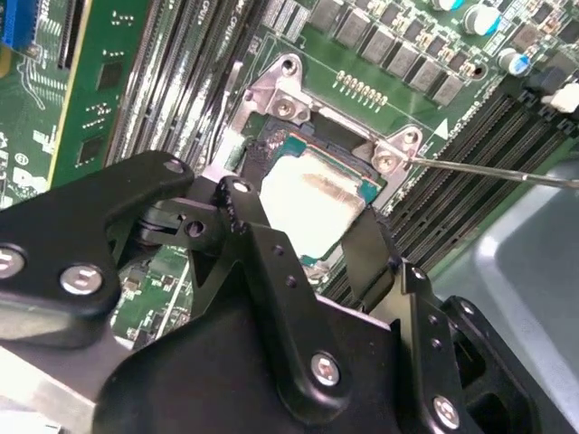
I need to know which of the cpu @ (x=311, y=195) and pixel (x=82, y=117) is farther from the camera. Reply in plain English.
Of the cpu @ (x=311, y=195) and pixel (x=82, y=117), the one sitting further away is the cpu @ (x=311, y=195).
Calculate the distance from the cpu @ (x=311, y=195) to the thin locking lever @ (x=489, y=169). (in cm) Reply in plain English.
Measured point to point, the cpu @ (x=311, y=195) and the thin locking lever @ (x=489, y=169) are 7.6 cm apart.
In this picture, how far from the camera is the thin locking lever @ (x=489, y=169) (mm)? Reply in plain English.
In camera coordinates, the thin locking lever @ (x=489, y=169) has a depth of 150 mm.
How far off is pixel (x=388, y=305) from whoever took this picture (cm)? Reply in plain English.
From where the picture was taken, pixel (x=388, y=305) is about 10.6 cm away.
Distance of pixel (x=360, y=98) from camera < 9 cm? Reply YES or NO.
NO
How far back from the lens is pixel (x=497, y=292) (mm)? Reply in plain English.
The distance from the camera to pixel (x=497, y=292) is 156 mm.
